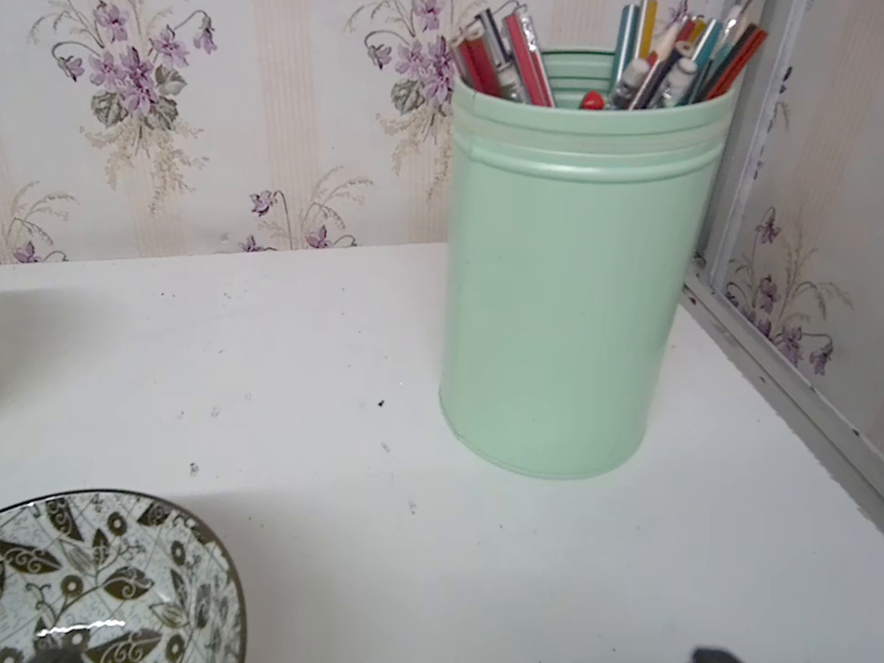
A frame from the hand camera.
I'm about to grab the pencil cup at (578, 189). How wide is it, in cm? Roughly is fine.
9
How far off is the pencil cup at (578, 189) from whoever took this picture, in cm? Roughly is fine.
22
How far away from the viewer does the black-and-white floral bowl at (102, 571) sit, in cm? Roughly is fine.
21
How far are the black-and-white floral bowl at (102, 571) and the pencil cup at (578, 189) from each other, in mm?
206
